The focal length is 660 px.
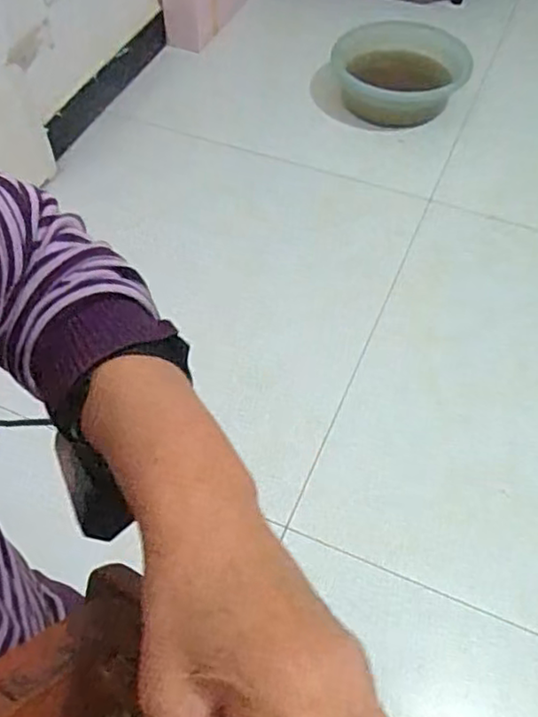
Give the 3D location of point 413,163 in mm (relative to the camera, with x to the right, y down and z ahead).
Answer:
(291, -397, 1411)

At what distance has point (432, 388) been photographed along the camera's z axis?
3.489ft

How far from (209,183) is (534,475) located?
0.845 m

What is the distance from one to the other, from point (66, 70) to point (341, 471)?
0.895m

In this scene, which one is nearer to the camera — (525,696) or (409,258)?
(525,696)

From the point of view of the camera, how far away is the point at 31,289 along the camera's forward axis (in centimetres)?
31.0

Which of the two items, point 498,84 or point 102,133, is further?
point 498,84

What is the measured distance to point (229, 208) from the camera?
1367 millimetres

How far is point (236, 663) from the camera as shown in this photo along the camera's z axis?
0.201 meters

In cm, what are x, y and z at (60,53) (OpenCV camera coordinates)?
(-38.9, -56.4, 123.1)

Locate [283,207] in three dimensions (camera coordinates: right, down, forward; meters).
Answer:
(0.024, -0.298, 1.341)

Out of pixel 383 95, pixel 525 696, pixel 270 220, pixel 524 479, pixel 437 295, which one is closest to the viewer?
pixel 525 696

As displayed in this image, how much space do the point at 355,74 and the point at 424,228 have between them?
428 mm

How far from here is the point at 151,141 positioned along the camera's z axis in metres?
1.432

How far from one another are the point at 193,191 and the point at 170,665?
4.155ft

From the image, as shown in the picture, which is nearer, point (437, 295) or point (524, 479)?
point (524, 479)

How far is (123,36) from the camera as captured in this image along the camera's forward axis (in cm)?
137.3

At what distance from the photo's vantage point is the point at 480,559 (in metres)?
0.949

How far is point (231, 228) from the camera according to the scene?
4.419ft

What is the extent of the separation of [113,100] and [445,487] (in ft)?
3.443

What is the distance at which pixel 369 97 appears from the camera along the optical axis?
1479 millimetres

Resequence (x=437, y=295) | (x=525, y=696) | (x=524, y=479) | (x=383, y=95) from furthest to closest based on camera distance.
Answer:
(x=383, y=95)
(x=437, y=295)
(x=524, y=479)
(x=525, y=696)

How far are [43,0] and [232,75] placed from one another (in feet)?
1.587
